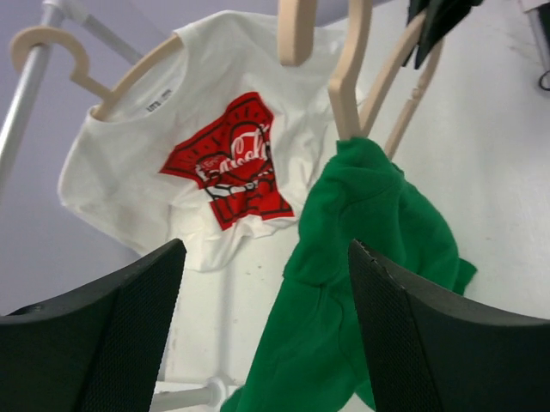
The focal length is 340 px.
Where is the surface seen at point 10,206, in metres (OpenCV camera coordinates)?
(-0.408, -0.003, 0.501)

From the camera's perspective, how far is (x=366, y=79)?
25.76 inches

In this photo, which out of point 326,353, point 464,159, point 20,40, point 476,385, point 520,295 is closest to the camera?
point 476,385

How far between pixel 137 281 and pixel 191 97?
47.4 cm

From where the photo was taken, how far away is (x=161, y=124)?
536 mm

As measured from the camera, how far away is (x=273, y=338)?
7.25 inches

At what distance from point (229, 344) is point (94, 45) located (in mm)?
645

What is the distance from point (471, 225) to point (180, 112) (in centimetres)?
48.0

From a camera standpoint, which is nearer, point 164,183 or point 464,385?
point 464,385

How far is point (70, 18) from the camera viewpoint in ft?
1.422

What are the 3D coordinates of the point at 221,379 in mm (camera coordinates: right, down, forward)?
(-102, 295, 572)

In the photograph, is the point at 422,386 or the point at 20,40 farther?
the point at 20,40

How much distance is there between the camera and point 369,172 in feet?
0.647

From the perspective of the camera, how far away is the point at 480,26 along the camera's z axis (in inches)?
22.75

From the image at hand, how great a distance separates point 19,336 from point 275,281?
564mm

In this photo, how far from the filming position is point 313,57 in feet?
1.957

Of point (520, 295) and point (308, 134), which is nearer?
point (520, 295)

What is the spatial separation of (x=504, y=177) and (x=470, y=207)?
0.211 feet

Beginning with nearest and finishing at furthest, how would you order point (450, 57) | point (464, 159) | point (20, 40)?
point (20, 40)
point (464, 159)
point (450, 57)

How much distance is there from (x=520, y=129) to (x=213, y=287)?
0.593 meters

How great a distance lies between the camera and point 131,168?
0.574m

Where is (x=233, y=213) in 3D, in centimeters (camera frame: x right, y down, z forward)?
(-9.4, 0.9, 67.0)

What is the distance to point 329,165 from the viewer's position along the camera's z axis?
7.68 inches
